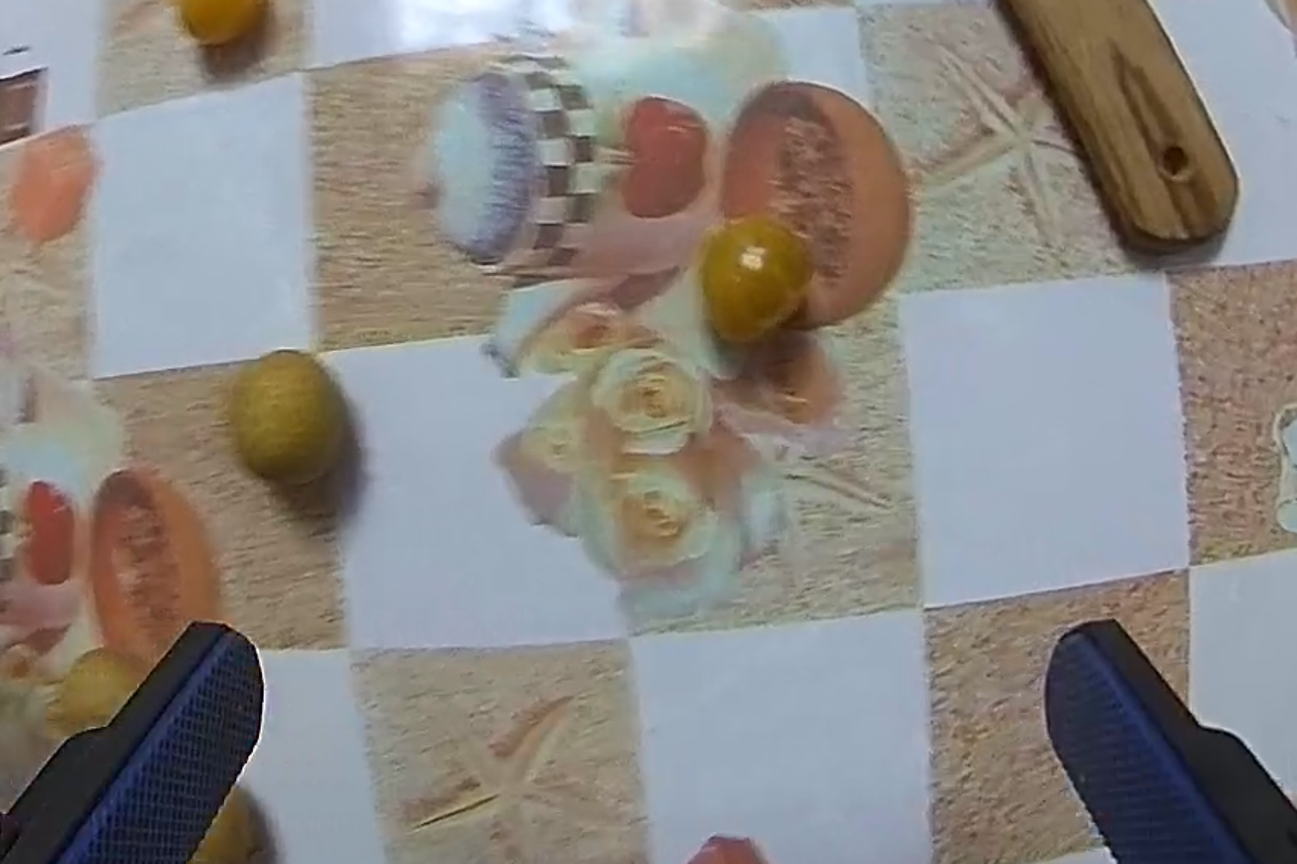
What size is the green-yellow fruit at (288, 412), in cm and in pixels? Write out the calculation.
Actual span ≈ 2.6 cm
Endpoints: (288, 351), (288, 482)
Apparent span = 482 - 351 = 131 px
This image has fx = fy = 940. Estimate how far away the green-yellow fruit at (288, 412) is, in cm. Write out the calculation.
Depth = focal length × actual span / apparent span = 940 × 2.6 / 131 = 18.7 cm
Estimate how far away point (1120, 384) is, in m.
0.186
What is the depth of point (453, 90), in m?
0.199
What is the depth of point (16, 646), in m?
0.200
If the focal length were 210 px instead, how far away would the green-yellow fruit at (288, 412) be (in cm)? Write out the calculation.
Depth = focal length × actual span / apparent span = 210 × 2.6 / 131 = 4.2 cm
